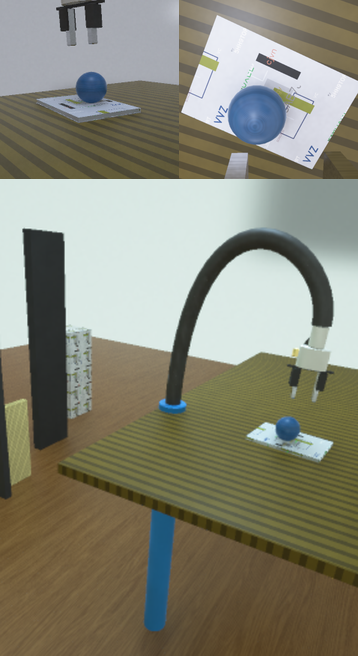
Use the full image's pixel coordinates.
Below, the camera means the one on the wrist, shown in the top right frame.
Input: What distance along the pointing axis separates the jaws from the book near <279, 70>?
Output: 124 millimeters in the pointing direction.
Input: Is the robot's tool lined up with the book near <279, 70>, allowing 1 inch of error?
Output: No.
